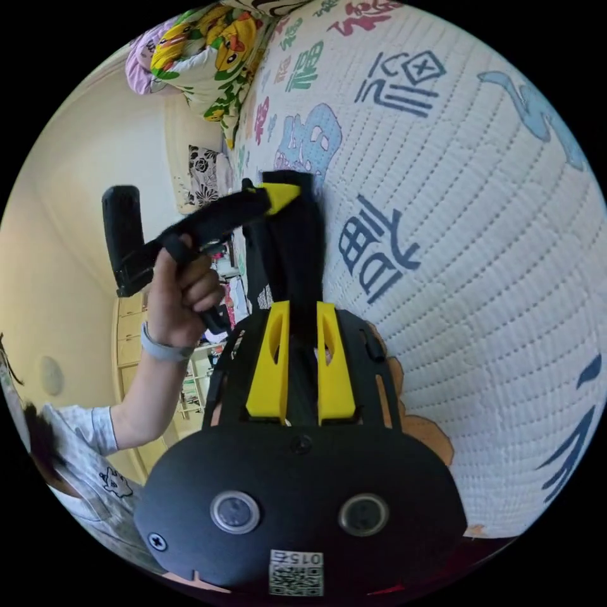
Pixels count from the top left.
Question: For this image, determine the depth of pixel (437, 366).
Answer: The camera is 72 mm from pixel (437, 366).

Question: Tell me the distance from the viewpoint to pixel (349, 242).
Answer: 117 mm, roughly.

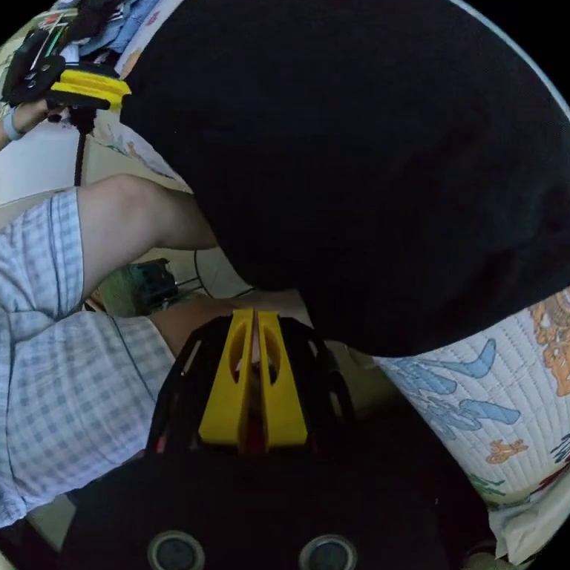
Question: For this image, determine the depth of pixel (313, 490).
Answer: The camera is 35 mm from pixel (313, 490).

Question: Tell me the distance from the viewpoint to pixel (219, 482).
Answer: 34 mm, roughly.

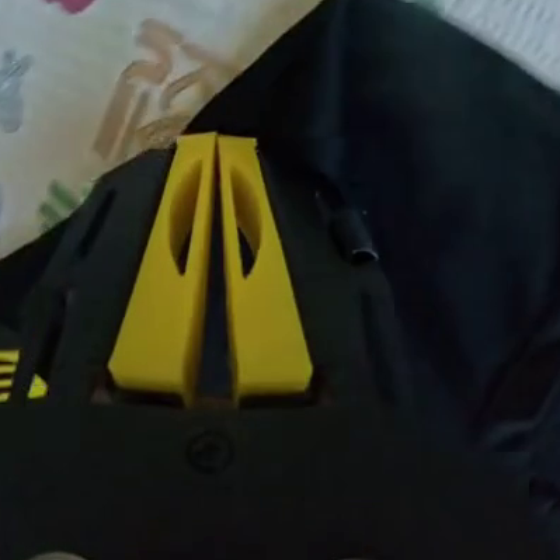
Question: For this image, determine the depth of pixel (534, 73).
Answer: The camera is 106 mm from pixel (534, 73).

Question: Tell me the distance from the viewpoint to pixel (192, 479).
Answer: 52 mm, roughly.

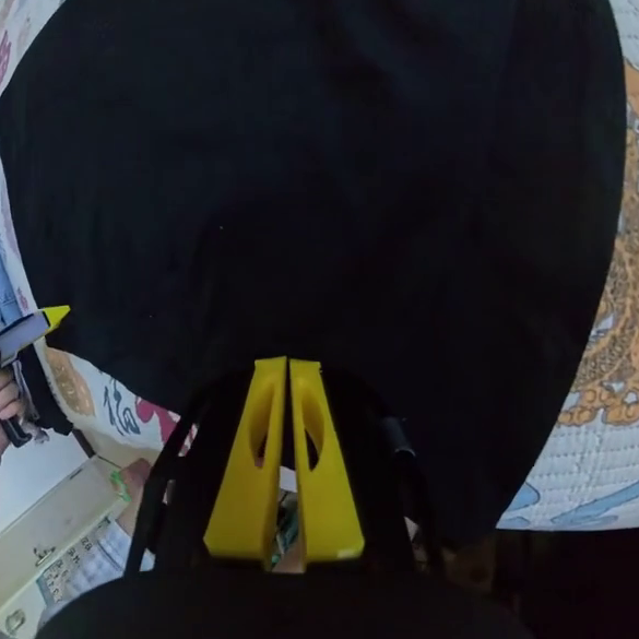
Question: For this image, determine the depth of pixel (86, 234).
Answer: The camera is 197 mm from pixel (86, 234).

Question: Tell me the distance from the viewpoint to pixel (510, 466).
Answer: 121 mm, roughly.

